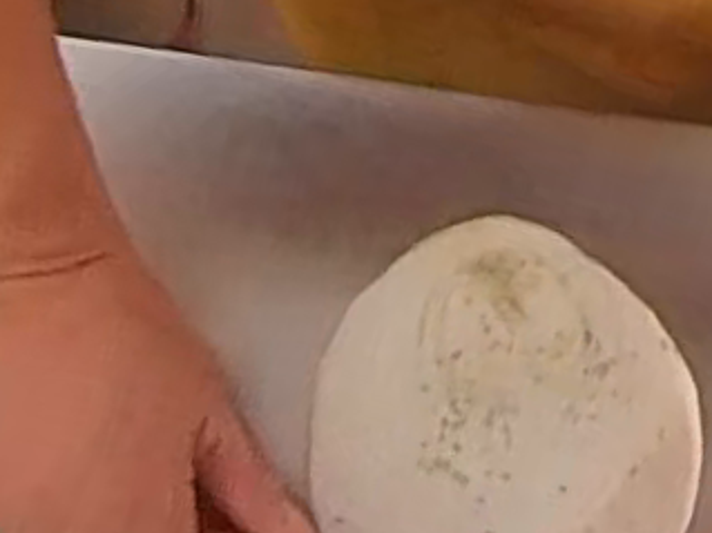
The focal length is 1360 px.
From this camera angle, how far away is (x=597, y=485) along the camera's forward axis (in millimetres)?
478

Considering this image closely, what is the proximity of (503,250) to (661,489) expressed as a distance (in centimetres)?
10.4

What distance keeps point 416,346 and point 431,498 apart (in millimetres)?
55

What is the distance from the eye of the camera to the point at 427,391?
19.33 inches

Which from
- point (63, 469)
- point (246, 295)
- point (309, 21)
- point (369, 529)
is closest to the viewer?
point (63, 469)

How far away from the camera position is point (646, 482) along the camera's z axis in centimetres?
47.5

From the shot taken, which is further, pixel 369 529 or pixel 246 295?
pixel 246 295

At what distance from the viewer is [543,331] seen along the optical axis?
49.2 cm

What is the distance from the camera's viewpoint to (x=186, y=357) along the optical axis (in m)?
0.45

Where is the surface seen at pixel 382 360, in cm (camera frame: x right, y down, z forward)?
(1.0, 3.4, 49.3)

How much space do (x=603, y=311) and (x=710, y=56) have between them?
13.4 centimetres

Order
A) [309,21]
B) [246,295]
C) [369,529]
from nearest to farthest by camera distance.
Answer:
1. [369,529]
2. [246,295]
3. [309,21]

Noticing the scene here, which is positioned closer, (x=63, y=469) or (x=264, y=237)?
(x=63, y=469)

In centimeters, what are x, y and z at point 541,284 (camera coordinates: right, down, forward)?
(6.8, 0.7, 49.5)

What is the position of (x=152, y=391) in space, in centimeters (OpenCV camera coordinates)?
(-6.5, 4.0, 44.0)

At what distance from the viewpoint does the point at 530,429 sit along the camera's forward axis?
1.594 ft

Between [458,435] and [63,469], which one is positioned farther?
[458,435]

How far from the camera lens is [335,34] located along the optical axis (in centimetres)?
78.4

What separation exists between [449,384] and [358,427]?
1.44 inches

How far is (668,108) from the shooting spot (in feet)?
2.09

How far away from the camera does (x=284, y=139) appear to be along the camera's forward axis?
1.782ft

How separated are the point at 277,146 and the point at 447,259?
0.09 m

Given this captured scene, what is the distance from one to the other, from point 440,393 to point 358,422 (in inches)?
1.25
